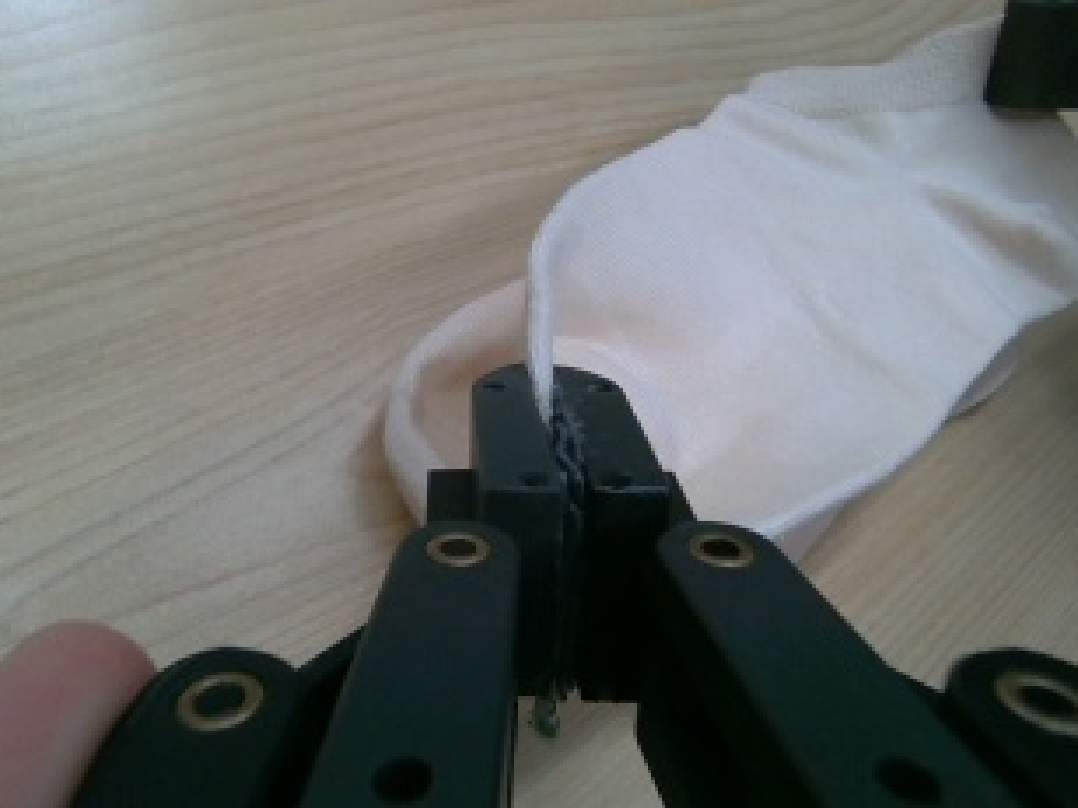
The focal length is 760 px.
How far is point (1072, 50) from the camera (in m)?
0.169
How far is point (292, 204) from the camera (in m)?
0.162
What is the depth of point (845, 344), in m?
0.160
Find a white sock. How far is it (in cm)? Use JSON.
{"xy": [803, 267], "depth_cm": 16.7}
